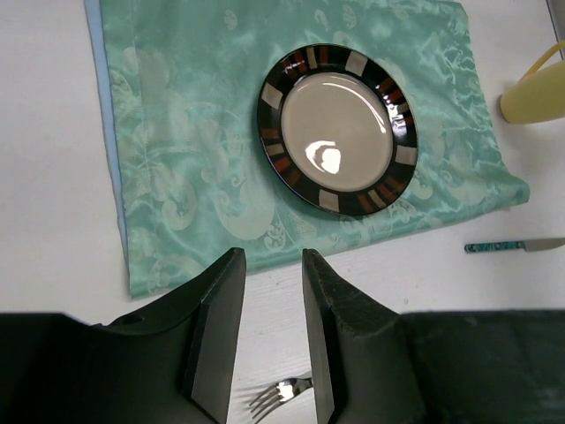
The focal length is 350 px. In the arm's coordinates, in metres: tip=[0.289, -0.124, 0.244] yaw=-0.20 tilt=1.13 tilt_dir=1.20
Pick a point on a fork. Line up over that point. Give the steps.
Fork: at (283, 390)
Going straight down, the gripper lands at: (207, 277)
Error right in the picture ≈ 0.087 m
Error up in the picture ≈ -0.121 m
Picture right, in the arm's axes = (cos(yaw), sin(yaw)) = (cos(-0.20), sin(-0.20)) = (0.980, -0.199)
Picture up, in the arm's axes = (-sin(yaw), cos(yaw)) = (0.199, 0.980)
Move = error right × picture right + error up × picture up = 0.087 × (0.980, -0.199) + (-0.121) × (0.199, 0.980) = (0.061, -0.136) m
Goal = tip + move = (0.289, -0.124) + (0.061, -0.136) = (0.350, -0.260) m
Length of the move = √(0.061² + (-0.136)²) = 0.149 m
Lined up before the move (within 0.02 m)? 0.149 ≥ 0.02, so no
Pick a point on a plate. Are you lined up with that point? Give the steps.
Plate: at (338, 134)
Going straight down, the gripper lands at: (207, 277)
Error right in the picture ≈ 0.157 m
Error up in the picture ≈ 0.179 m
Picture right, in the arm's axes = (cos(yaw), sin(yaw)) = (cos(-0.20), sin(-0.20)) = (0.980, -0.199)
Picture up, in the arm's axes = (-sin(yaw), cos(yaw)) = (0.199, 0.980)
Move = error right × picture right + error up × picture up = 0.157 × (0.980, -0.199) + 0.179 × (0.199, 0.980) = (0.189, 0.144) m
Goal = tip + move = (0.289, -0.124) + (0.189, 0.144) = (0.478, 0.020) m
Length of the move = √(0.189² + 0.144²) = 0.238 m
Lined up (within 0.02 m)? 0.238 ≥ 0.02, so no
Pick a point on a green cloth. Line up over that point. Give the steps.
Green cloth: at (191, 61)
Going straight down, the gripper lands at: (207, 277)
Error right in the picture ≈ -0.030 m
Error up in the picture ≈ 0.242 m
Picture right, in the arm's axes = (cos(yaw), sin(yaw)) = (cos(-0.20), sin(-0.20)) = (0.980, -0.199)
Picture up, in the arm's axes = (-sin(yaw), cos(yaw)) = (0.199, 0.980)
Move = error right × picture right + error up × picture up = -0.030 × (0.980, -0.199) + 0.242 × (0.199, 0.980) = (0.019, 0.243) m
Goal = tip + move = (0.289, -0.124) + (0.019, 0.243) = (0.308, 0.119) m
Length of the move = √(0.019² + 0.243²) = 0.244 m
Lined up before the move (within 0.02 m)? 0.244 ≥ 0.02, so no
